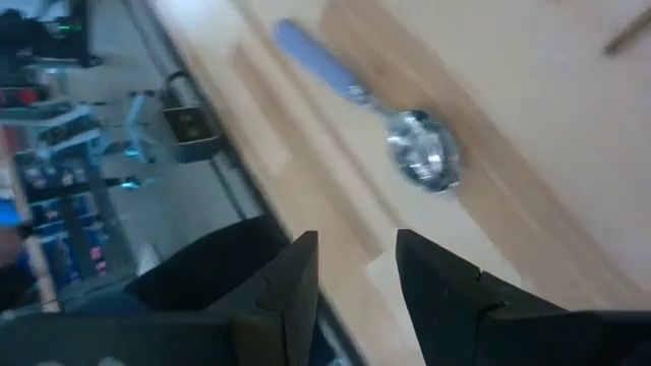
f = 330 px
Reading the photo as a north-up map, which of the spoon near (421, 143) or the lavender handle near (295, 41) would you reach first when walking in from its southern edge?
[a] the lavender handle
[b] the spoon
b
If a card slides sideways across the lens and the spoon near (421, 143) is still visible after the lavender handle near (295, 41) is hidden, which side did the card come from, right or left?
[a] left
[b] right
a
